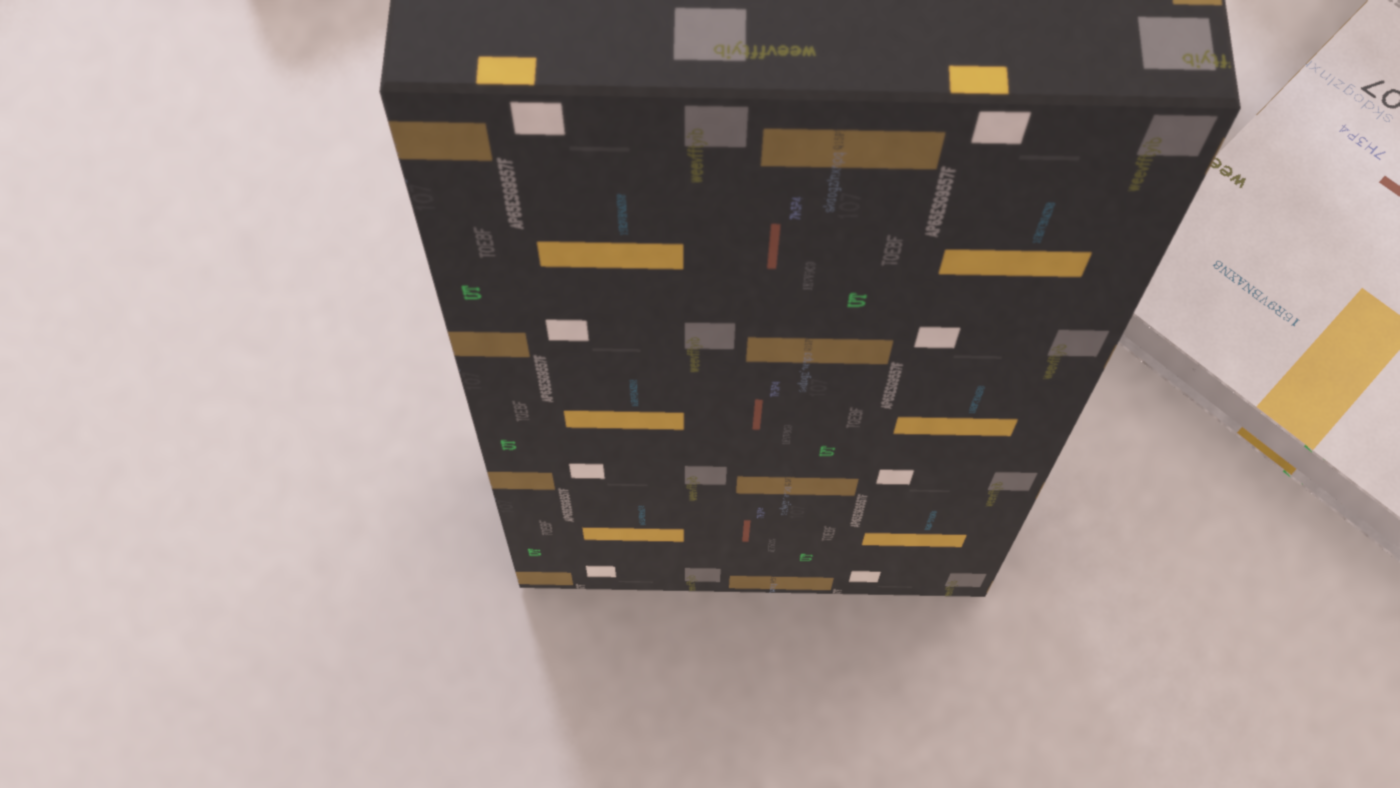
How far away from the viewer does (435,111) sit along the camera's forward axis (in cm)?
18.6

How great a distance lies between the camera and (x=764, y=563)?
0.321m

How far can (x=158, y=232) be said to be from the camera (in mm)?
373

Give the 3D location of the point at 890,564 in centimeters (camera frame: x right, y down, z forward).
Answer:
(3.7, 3.3, 32.1)

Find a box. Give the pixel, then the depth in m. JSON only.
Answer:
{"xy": [791, 265], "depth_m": 0.216}

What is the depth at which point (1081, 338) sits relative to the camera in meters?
0.233

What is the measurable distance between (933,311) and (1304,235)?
0.166m

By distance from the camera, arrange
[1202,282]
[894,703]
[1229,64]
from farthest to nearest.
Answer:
[1202,282] → [894,703] → [1229,64]

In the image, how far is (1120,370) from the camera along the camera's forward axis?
36.0 cm

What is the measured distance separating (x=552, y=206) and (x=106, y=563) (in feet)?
0.592

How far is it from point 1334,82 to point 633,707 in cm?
21.0

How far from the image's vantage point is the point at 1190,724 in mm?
328

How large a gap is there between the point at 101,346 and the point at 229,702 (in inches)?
3.41

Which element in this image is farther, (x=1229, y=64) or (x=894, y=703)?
(x=894, y=703)

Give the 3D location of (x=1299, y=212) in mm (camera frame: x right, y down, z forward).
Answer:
(130, -39, 361)

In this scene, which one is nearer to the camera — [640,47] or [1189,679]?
[640,47]

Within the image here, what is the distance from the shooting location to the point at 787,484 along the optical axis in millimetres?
284

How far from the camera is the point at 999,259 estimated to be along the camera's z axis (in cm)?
21.3
